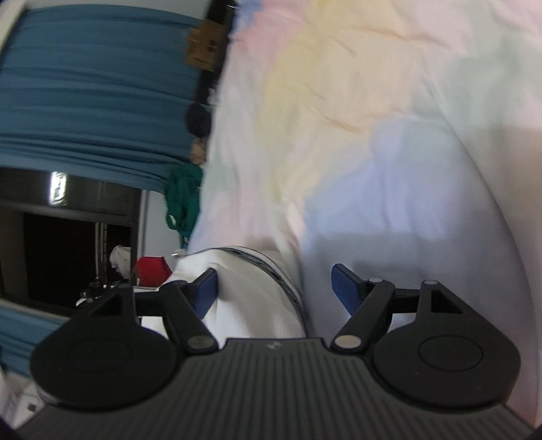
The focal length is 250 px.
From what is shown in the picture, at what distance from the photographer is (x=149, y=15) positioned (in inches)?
49.03

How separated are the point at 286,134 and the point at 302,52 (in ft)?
0.41

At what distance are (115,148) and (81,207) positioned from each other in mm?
580

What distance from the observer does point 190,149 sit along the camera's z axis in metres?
1.61

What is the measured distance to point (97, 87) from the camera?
121.9cm

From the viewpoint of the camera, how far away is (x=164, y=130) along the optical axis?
4.968 ft

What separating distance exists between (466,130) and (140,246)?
6.113 feet

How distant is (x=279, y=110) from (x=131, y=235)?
6.231 ft

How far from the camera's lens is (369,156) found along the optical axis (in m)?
0.20

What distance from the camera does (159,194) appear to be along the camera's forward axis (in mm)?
1628

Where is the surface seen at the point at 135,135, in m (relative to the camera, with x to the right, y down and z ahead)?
(-0.930, -0.521, 1.429)

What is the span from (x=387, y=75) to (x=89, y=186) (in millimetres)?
1997

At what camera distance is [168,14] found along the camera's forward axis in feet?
4.28

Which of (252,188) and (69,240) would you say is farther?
(69,240)

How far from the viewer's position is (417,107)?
0.16 meters

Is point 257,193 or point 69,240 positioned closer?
point 257,193

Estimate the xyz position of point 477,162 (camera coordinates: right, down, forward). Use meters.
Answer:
(0.121, -0.031, 0.114)

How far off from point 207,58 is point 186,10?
52.9 cm

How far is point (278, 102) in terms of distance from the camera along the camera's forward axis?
1.117 feet

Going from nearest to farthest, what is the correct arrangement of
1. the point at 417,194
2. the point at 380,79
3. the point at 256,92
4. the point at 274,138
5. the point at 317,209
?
1. the point at 417,194
2. the point at 380,79
3. the point at 317,209
4. the point at 274,138
5. the point at 256,92

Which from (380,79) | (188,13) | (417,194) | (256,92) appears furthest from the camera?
(188,13)

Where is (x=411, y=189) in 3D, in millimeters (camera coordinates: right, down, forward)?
(94, -17, 158)

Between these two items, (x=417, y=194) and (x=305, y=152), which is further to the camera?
(x=305, y=152)
